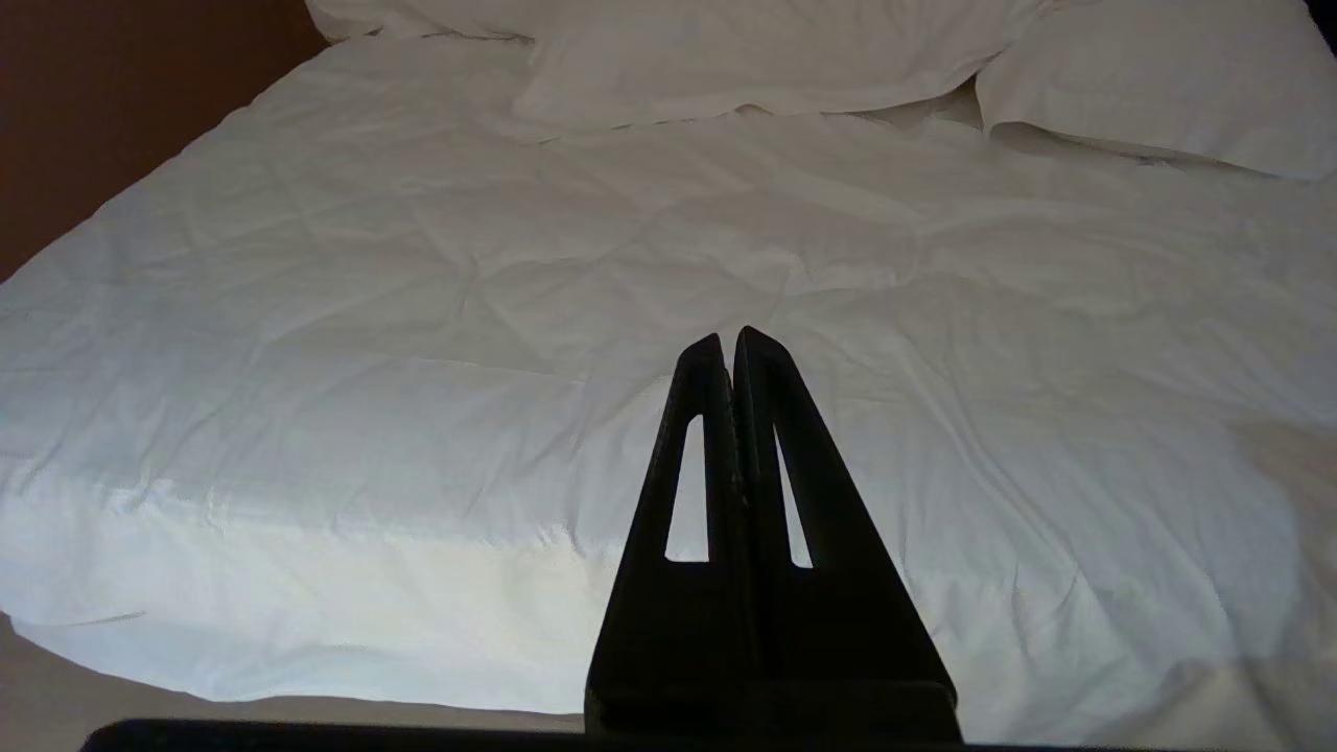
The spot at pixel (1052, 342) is 0.000 meters above the bed.
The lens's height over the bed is 0.391 meters.
